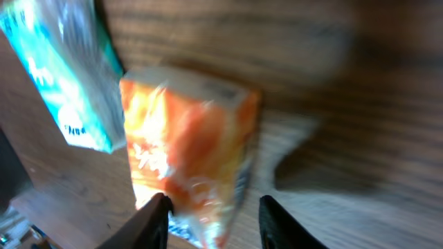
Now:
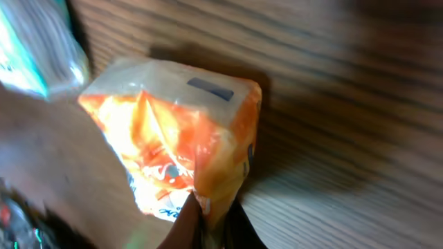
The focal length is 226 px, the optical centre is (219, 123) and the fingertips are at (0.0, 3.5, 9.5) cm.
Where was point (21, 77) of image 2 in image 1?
[90, 139]
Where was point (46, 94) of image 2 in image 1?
[110, 151]
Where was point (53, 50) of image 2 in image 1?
[116, 114]
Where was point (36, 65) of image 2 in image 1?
[104, 129]
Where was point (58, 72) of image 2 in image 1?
[119, 132]
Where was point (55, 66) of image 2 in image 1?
[117, 127]
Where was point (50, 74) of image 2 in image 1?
[114, 134]
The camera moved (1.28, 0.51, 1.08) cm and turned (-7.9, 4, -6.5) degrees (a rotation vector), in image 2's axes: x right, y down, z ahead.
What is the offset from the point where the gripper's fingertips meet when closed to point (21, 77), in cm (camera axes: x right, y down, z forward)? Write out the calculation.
Same point in image 1: (90, 139)
Lens distortion: small
Corrected for the turn = (90, 139) rotated by (7.9, -4, 6.5) degrees = (68, 91)
Shift in x = 68 - 21 = 47 px
Pixels from centre = 68 - 219 = -151 px
Depth = (focal length * move right - pixels from centre * move ahead) / shift = (226 * 1.28 - (-151) * 1.08) / 47 = (289.28 - (-163.08)) / 47 = 452.36 / 47 = 9.6 cm
Right of the camera ~ -8.6 cm
Down from the camera ~ -2.0 cm
From the fingertips = (right, down, depth) - fingertips = (-8.6, -2.0, 9.6) - (0.0, 3.5, 9.5) = (-8.6, -5.5, 0.1) cm
Would the fingertips close on that exact spot? no
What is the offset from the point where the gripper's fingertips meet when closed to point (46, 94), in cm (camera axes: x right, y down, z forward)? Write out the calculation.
Same point in image 1: (110, 151)
Lens distortion: small
Corrected for the turn = (110, 151) rotated by (7.9, -4, 6.5) degrees = (90, 106)
Shift in x = 90 - 46 = 44 px
Pixels from centre = 90 - 219 = -129 px
Depth = (focal length * move right - pixels from centre * move ahead) / shift = (226 * 1.28 - (-129) * 1.08) / 44 = (289.28 - (-139.32)) / 44 = 428.6 / 44 = 9.7 cm
Right of the camera ~ -7.6 cm
Down from the camera ~ -1.3 cm
From the fingertips = (right, down, depth) - fingertips = (-7.6, -1.3, 9.7) - (0.0, 3.5, 9.5) = (-7.6, -4.8, 0.2) cm
Would the fingertips close on that exact spot? no
